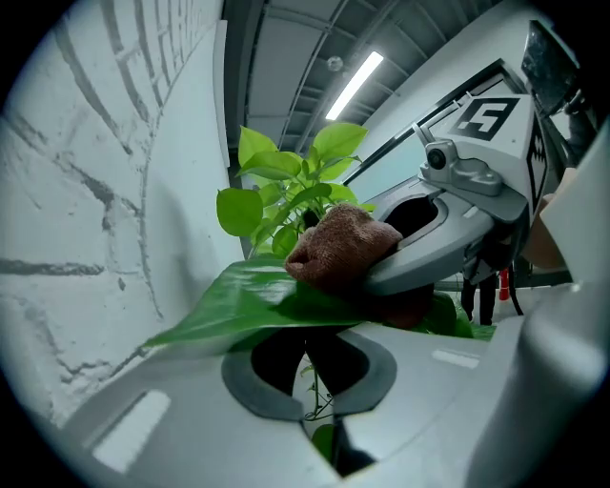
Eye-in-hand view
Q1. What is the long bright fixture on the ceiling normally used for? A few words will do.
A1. Lighting the room

Q2. How far would I have to move to get from pixel (410, 135) to the brown cloth seen at (338, 253) in a straight line in centimeters?
A2. The brown cloth seen at (338, 253) lies at a distance from pixel (410, 135) of about 292.9 cm.

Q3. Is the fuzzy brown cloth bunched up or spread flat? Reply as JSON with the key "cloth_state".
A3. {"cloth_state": "bunched up"}

Q4. Which object lies further away from the lens, pixel (225, 202) or pixel (389, 267)?
A4. Seen from the camera, of pixel (225, 202) and pixel (389, 267) the further one is pixel (225, 202).

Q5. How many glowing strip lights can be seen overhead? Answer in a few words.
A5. Just one

